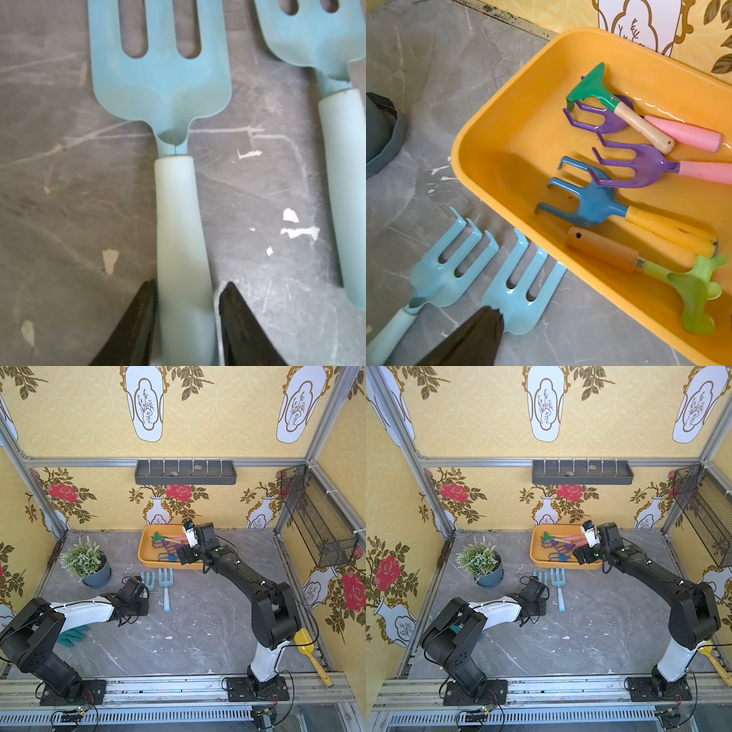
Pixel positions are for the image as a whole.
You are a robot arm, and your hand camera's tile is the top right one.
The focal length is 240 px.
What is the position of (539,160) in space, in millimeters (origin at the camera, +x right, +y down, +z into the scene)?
(-10, -28, 348)

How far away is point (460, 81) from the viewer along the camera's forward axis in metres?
0.45

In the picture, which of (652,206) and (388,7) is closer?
(652,206)

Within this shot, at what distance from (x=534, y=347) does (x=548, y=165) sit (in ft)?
0.64

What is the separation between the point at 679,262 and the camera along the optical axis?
0.25 metres

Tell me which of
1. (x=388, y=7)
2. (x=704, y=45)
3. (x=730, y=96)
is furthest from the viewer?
(x=388, y=7)

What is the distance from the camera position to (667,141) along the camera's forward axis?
11.57 inches

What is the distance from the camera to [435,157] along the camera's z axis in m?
0.39

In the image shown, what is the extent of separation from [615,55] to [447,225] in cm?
30.3

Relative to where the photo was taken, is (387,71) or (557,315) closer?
(557,315)

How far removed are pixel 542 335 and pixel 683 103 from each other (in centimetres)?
31.8

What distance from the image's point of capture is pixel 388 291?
0.33m

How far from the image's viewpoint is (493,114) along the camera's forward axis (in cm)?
31.4

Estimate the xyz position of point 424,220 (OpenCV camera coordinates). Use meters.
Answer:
(-0.148, 0.044, 0.354)

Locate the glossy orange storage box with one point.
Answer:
(517, 118)

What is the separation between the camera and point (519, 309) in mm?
278

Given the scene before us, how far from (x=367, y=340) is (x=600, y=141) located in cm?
32.9

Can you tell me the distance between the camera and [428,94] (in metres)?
0.45
